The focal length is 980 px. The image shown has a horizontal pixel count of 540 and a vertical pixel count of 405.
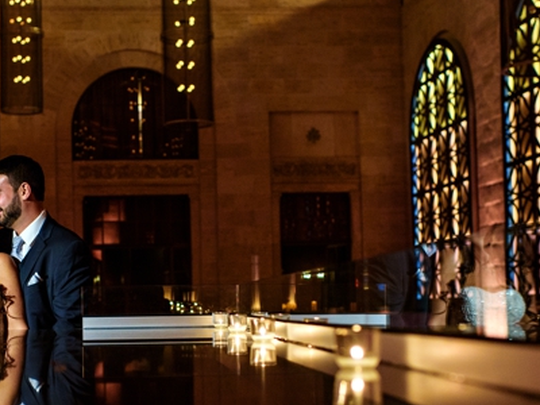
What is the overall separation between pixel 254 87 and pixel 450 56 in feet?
14.1

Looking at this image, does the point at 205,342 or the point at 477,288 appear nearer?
the point at 477,288

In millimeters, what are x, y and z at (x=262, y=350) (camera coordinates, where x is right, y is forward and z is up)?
(-27, 3627, -549)

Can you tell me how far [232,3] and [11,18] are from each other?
8.38 metres

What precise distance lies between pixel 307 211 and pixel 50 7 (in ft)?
23.8

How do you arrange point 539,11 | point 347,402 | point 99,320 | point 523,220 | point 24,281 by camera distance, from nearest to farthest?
point 347,402 → point 24,281 → point 99,320 → point 539,11 → point 523,220

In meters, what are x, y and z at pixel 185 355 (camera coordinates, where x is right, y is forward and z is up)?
(-0.29, 3.31, -0.52)

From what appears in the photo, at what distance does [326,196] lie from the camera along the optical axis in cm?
2254

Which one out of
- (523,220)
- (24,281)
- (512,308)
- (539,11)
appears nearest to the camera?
(512,308)

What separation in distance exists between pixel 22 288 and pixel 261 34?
18.6 m

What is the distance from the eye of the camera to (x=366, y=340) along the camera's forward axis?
296 centimetres

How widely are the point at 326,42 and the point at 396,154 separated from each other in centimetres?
298

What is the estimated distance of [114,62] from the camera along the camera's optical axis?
71.5 ft

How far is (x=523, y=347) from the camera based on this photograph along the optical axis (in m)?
2.13

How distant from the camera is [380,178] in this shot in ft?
73.9

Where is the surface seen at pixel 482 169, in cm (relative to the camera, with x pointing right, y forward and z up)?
(394, 1898, 59)

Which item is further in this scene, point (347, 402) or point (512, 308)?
point (512, 308)

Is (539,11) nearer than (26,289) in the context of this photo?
No

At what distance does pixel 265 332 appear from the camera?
405 cm

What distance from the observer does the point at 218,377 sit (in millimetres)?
2229

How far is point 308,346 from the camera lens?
3.89 m

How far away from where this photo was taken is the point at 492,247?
4055 mm

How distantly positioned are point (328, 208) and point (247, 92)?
10.4 ft
